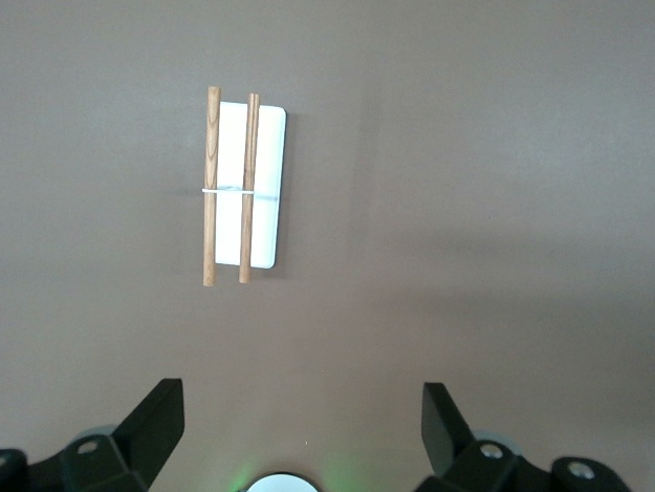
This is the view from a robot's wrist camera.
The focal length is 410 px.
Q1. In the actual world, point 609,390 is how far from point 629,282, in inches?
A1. 7.2

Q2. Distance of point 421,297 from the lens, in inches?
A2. 25.2

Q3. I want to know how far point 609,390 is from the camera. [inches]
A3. 25.8

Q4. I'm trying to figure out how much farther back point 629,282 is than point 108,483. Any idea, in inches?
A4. 21.3

